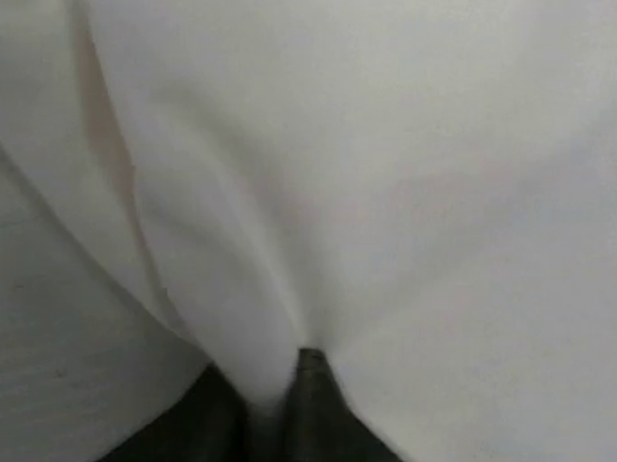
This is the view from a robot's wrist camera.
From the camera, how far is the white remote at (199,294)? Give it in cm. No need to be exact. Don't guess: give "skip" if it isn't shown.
skip
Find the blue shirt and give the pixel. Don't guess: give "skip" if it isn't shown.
skip
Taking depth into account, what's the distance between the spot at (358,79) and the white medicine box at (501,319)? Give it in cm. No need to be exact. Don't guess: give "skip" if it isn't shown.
skip
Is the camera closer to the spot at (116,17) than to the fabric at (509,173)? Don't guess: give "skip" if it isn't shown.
yep
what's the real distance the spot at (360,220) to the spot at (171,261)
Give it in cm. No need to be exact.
approximately 4 cm
